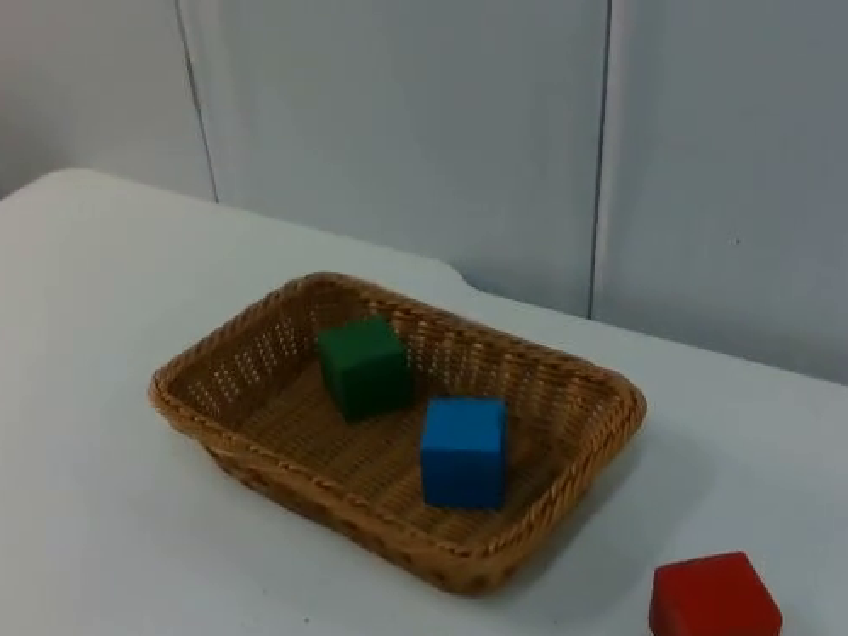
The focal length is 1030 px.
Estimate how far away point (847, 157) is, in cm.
67.4
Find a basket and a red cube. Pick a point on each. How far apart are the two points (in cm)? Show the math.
Basket: at (340, 494), depth ≈ 60.1 cm
Red cube: at (712, 618), depth ≈ 53.1 cm
Difference across the image ≈ 20.1 cm
Depth difference = 60.1 − 53.1 = 7.0 cm
Straight-line distance = √(difference across the image² + depth difference²) = √(20.1² + 7.0²) = 21.3 cm
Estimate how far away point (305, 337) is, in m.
0.79
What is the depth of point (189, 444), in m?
0.75
